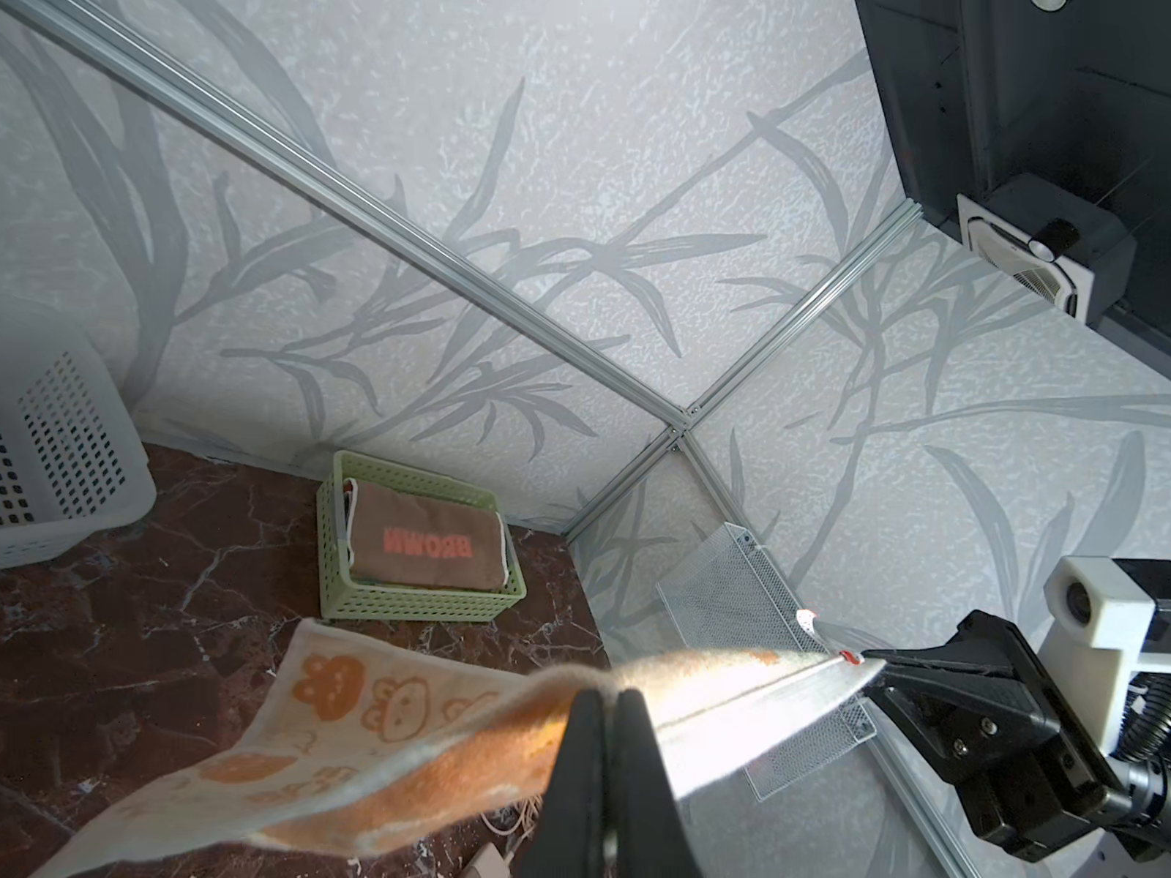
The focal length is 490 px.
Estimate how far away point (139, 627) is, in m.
0.484
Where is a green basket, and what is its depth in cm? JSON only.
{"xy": [349, 598], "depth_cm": 60.9}
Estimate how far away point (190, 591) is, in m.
0.535
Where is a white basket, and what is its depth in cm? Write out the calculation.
Position in the image: (27, 446)
Edges: (34, 305), (34, 561)
Apparent size = 561 - 305 = 256 px
Real size ~ 24.2 cm
Distance from the camera = focal length * real size / apparent size = 490 * 24.2 / 256 = 46.3 cm
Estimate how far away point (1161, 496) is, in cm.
62.2
